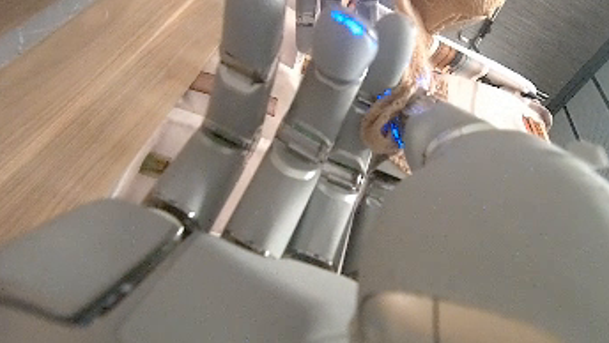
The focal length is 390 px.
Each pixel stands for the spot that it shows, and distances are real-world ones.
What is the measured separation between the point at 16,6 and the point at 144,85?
0.246 metres

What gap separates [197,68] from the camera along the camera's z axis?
0.716 meters

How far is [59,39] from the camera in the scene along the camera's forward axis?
32.0cm

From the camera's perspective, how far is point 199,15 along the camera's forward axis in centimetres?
61.3

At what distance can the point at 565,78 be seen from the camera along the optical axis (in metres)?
2.162

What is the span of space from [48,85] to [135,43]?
0.444 feet

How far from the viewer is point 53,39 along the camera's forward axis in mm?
314

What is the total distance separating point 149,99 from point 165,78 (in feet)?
0.158

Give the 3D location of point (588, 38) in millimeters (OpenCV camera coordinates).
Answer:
(1613, -700, 2073)

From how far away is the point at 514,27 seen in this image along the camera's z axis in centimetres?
216.5

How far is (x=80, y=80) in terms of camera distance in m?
0.371

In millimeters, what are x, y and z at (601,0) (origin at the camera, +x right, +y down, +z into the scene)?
(1636, -870, 2008)

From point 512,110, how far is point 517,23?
1452 mm

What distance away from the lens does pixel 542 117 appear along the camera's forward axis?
1053mm

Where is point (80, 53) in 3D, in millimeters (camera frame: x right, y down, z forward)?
(-188, -93, 355)

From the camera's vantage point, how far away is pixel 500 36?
2.196m
